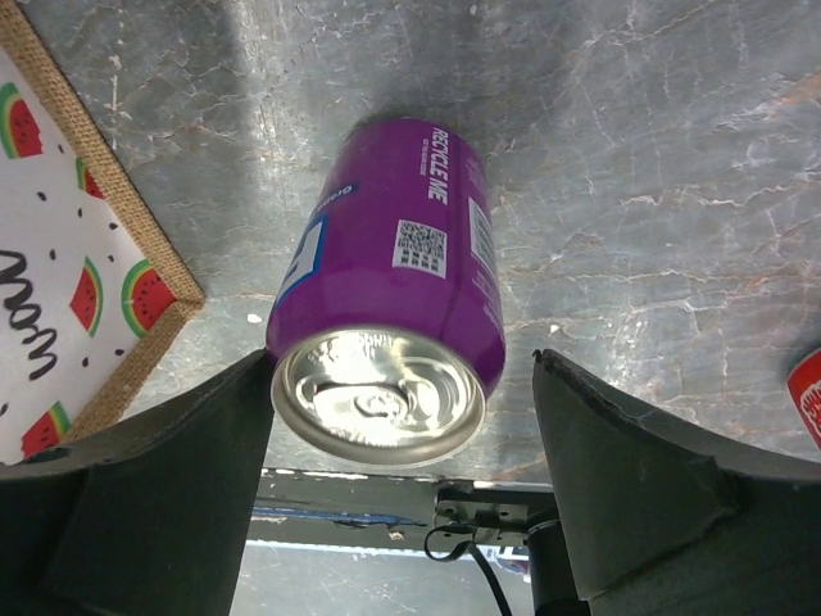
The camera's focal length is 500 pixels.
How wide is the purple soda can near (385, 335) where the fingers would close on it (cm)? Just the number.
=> 5.8
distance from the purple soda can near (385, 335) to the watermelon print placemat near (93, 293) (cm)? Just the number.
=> 15.1
